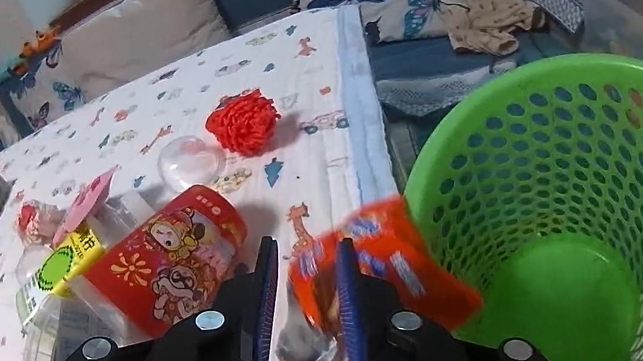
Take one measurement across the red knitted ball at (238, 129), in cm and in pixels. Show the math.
Physical size ≈ 5.9 cm
Edge pixels: (223, 148), (266, 97)
Size in the image = √((266 - 223)² + (148 - 97)²) = 67 px
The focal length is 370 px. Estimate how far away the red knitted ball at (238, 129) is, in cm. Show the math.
Depth = focal length × physical size / size in the image = 370 × 5.9 / 67 = 32.6 cm
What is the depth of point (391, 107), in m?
0.79
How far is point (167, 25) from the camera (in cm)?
110.4
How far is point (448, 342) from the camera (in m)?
0.07
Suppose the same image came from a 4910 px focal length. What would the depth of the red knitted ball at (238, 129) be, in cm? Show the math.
Depth = focal length × physical size / size in the image = 4910 × 5.9 / 67 = 432.4 cm
